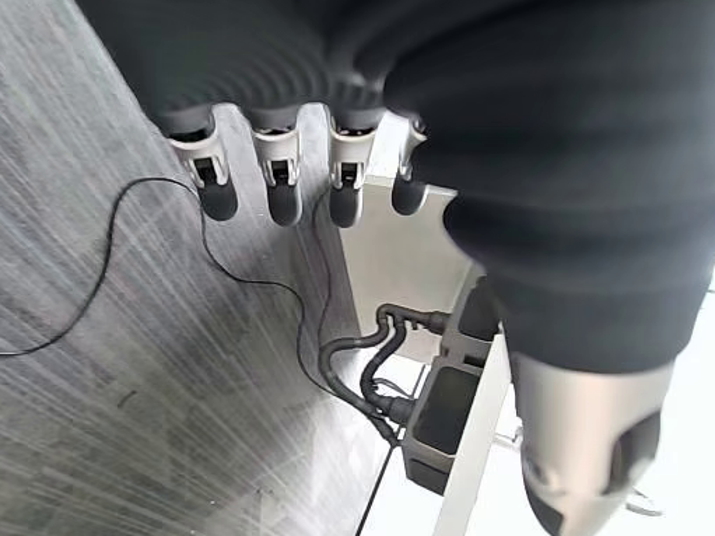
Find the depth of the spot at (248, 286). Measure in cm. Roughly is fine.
110 centimeters
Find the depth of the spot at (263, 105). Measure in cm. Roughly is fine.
9 centimeters
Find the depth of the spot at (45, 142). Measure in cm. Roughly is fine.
62 centimeters
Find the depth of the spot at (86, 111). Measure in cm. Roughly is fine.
65 centimeters
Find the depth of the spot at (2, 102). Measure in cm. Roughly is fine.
56 centimeters
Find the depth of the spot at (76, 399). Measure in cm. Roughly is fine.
74 centimeters
